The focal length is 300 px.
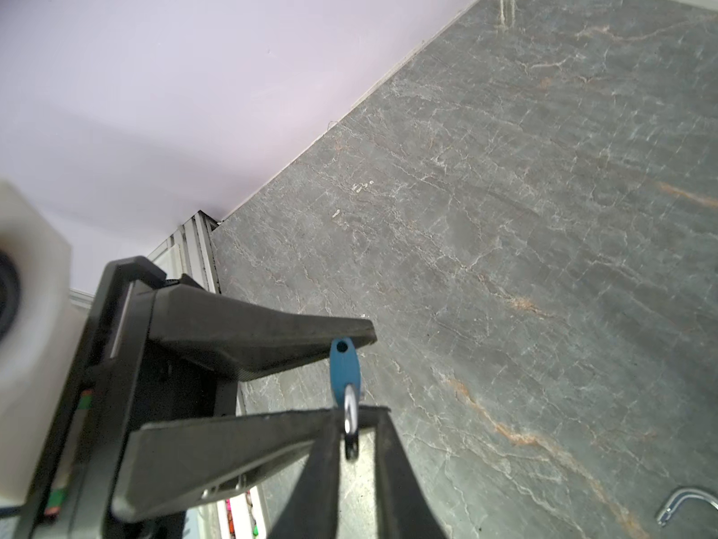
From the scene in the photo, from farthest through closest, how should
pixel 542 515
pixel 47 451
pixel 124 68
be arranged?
pixel 124 68 > pixel 542 515 > pixel 47 451

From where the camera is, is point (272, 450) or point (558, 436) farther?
point (558, 436)

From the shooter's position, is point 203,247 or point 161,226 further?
point 161,226

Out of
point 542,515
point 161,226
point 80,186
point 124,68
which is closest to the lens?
point 542,515

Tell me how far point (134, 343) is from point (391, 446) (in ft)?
0.295

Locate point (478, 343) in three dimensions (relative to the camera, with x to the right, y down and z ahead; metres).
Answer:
(0.121, 0.070, 0.309)

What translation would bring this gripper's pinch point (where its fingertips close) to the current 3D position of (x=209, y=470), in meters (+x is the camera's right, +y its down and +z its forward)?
(-0.042, 0.007, -0.006)

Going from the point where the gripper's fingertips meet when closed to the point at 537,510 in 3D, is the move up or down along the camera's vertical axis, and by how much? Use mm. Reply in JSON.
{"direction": "down", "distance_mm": 132}

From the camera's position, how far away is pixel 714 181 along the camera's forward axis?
0.275 metres

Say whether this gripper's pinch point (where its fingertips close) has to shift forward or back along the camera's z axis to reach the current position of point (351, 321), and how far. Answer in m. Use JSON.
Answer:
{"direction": "forward", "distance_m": 0.026}

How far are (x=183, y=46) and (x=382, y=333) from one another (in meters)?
0.471

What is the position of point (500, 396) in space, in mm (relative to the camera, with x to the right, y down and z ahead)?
(131, 110, 286)

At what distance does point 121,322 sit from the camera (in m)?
0.113

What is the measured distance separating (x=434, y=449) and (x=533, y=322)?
0.148m

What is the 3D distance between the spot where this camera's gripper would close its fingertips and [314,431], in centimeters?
1.3

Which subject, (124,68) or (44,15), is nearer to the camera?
(44,15)

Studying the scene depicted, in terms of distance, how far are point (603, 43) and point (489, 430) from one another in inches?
17.90

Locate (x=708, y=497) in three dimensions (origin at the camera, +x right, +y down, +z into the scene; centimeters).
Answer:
(23.7, 14.5, 21.2)

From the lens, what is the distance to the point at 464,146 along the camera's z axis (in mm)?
404

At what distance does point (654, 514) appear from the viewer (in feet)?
0.726

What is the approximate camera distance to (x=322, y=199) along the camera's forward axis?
482 millimetres

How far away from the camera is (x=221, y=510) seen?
0.361 m

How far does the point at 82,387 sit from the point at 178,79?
50.0 centimetres

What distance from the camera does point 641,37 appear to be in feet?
1.165

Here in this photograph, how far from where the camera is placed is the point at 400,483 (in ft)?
0.220

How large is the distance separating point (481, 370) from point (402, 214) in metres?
0.204

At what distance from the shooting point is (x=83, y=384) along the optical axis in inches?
3.95
